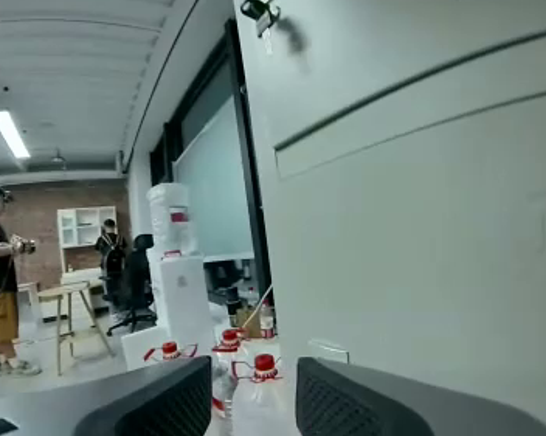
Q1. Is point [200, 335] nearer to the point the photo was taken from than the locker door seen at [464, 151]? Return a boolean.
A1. false

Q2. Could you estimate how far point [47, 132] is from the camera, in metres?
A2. 2.455 m

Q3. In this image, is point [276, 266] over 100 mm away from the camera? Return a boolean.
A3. true

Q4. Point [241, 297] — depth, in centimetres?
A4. 145.4 cm

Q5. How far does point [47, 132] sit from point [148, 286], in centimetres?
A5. 271.5 cm

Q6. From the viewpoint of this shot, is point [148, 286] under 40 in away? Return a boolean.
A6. false

